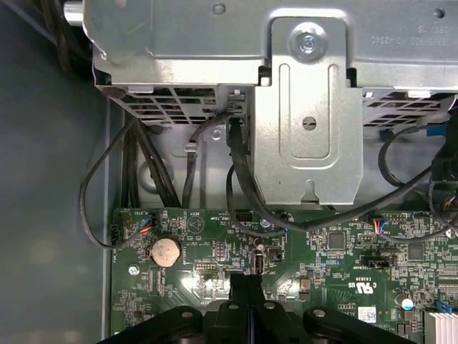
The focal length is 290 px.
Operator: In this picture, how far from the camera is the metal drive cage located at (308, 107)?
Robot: 0.13 metres
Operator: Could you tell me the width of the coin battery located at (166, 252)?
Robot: 0.02 metres
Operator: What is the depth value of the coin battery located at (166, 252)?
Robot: 0.20 metres
